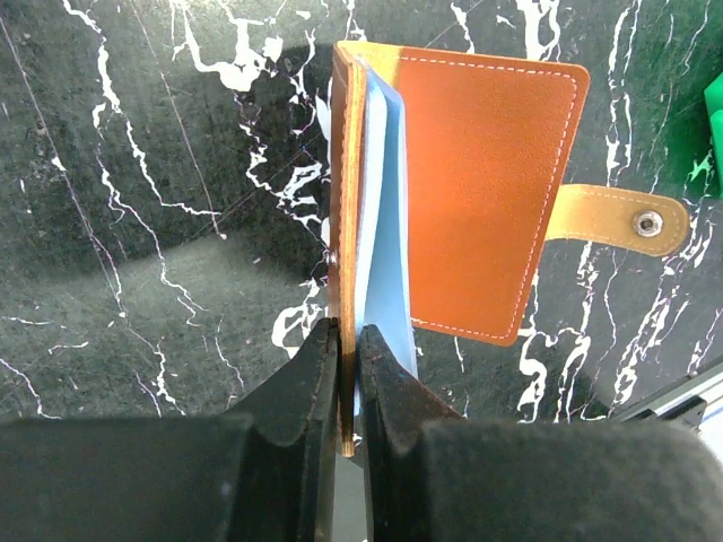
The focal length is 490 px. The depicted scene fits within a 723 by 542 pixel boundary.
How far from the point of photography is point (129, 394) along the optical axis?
19.7 centimetres

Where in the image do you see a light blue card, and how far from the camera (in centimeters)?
(382,225), 11.9 centimeters

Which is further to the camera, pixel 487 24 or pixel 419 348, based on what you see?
pixel 419 348

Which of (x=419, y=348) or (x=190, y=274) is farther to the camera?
(x=419, y=348)

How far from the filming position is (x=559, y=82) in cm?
14.7

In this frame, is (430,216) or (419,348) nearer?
(430,216)

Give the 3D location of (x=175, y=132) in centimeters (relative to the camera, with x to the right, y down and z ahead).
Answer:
(-6.3, -4.7, 16.3)

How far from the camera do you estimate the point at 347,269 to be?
0.370 ft

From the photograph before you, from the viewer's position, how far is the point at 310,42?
0.559 ft

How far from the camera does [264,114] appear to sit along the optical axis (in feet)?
0.572

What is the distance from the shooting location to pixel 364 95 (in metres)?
0.101

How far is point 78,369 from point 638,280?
33.7cm

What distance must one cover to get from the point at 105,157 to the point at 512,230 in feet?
0.453

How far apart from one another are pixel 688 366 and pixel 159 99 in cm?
47.9

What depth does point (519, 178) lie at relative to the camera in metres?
0.161

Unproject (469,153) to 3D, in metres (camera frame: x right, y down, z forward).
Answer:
(0.035, -0.039, 0.160)

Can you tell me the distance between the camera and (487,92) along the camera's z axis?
0.152m

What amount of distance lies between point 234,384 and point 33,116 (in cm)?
13.0
